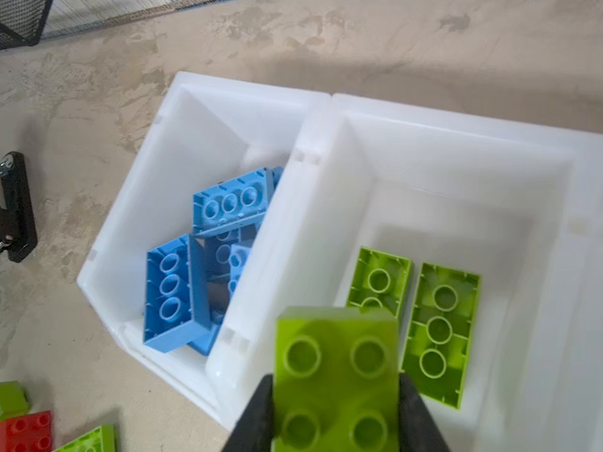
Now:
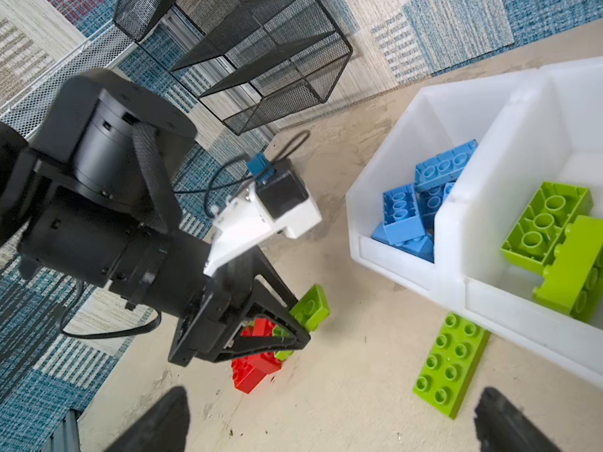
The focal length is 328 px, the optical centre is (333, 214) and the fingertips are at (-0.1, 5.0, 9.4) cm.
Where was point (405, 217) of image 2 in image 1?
[176, 320]
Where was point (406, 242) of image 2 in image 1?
[185, 344]
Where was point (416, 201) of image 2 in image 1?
[195, 266]
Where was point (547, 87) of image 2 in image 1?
[342, 130]
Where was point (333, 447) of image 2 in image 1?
out of view
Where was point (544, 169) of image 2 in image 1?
[347, 222]
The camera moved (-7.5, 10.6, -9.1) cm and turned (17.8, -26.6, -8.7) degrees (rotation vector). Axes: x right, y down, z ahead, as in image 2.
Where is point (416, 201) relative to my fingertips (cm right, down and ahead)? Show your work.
Match in image 1: (195, 266)
Lens distortion: small
Without the rotation = (195, 266) rotated by (-17.8, 26.6, 8.7) degrees = (336, 360)
Parallax in y = 360 − 201 = 159 px
Pixels from centre = 360 − 214 = 146 px
Depth = (focal length × move down − pixels from centre × move ahead) ÷ parallax = (328 × 10.6 − 146 × (-9.1)) ÷ 159 = (3476.8 − (-1328.6)) ÷ 159 = 4805.4 ÷ 159 = 30.2 cm
Right of the camera = (x − centre x) × depth ÷ focal length = (416 − 333) × 30.2 ÷ 328 = 7.6 cm
Down from the camera = (y − centre y) × depth ÷ focal length = (201 − 214) × 30.2 ÷ 328 = -1.2 cm
Offset = (right, down, depth) − fingertips = (7.6, -1.2, 30.2) − (-0.1, 5.0, 9.4) = (7.7, -6.2, 20.8) cm
Would closing now pinch that exact spot? no
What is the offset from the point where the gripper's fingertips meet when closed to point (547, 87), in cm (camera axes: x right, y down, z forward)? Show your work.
Match in image 1: (342, 130)
Lens distortion: small
Without the rotation = (342, 130) rotated by (-17.8, 26.6, 8.7) degrees = (513, 246)
Parallax in y = 246 − 87 = 159 px
Pixels from centre = 246 − 214 = 32 px
Depth = (focal length × move down − pixels from centre × move ahead) ÷ parallax = (328 × 10.6 − 32 × (-9.1)) ÷ 159 = (3476.8 − (-291.2)) ÷ 159 = 3768 ÷ 159 = 23.7 cm
Right of the camera ≈ 15.5 cm
Down from the camera ≈ -8.6 cm
Offset = (right, down, depth) − fingertips = (15.5, -8.6, 23.7) − (-0.1, 5.0, 9.4) = (15.6, -13.6, 14.3) cm
Would closing now pinch that exact spot? no
